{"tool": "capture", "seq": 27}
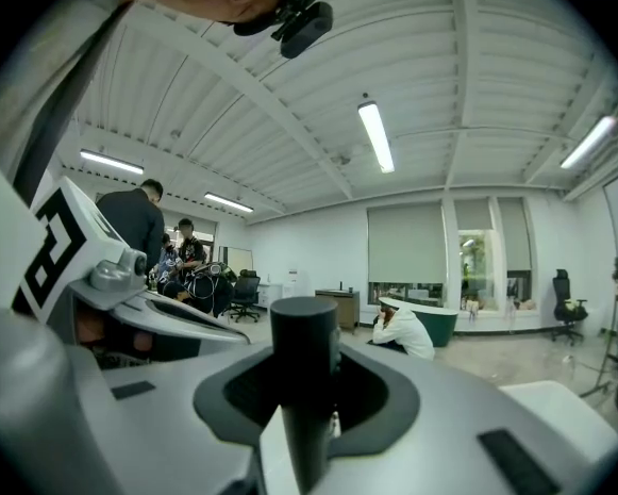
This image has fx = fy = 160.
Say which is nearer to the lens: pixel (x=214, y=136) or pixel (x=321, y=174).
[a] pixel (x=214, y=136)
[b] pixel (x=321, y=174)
a
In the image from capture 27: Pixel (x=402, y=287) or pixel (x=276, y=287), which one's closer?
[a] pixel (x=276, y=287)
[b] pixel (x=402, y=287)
b
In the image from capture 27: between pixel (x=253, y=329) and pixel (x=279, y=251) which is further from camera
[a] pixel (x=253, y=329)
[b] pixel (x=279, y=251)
b
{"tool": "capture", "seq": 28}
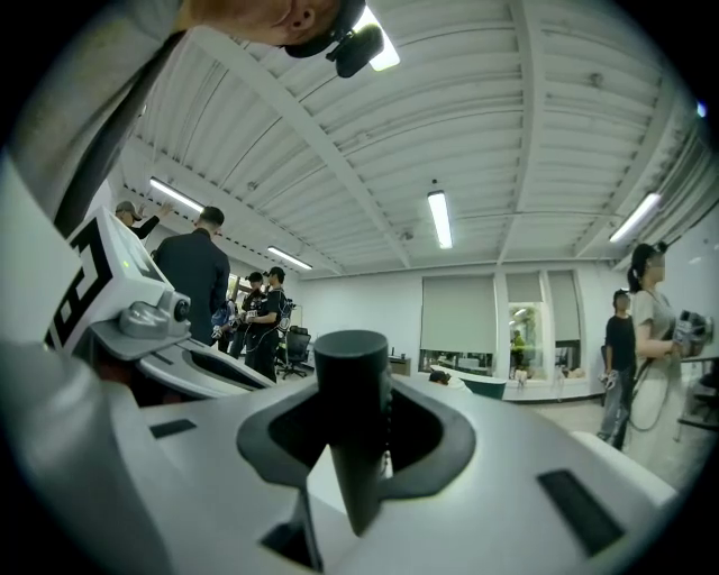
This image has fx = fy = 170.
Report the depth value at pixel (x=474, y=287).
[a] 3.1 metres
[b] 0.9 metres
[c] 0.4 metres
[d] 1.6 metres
a
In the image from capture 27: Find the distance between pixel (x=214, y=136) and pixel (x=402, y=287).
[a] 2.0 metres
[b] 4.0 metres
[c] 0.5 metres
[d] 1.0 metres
b
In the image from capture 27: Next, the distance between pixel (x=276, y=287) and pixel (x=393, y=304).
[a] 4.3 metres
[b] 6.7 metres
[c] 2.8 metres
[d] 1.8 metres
c
